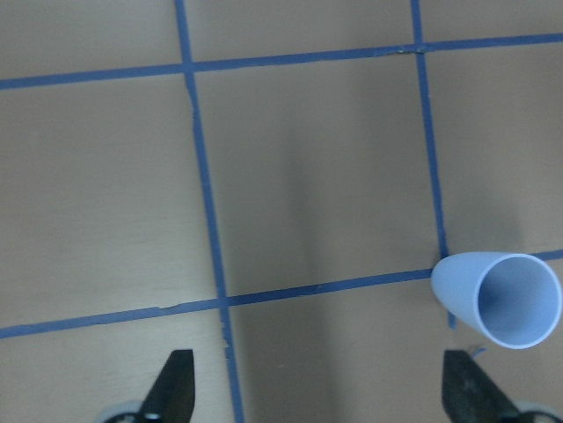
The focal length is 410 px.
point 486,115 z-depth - 44.0 centimeters
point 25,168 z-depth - 39.9 centimeters
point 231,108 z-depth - 41.6 centimeters
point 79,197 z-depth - 40.4 centimeters
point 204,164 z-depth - 41.5 centimeters
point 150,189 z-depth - 41.0 centimeters
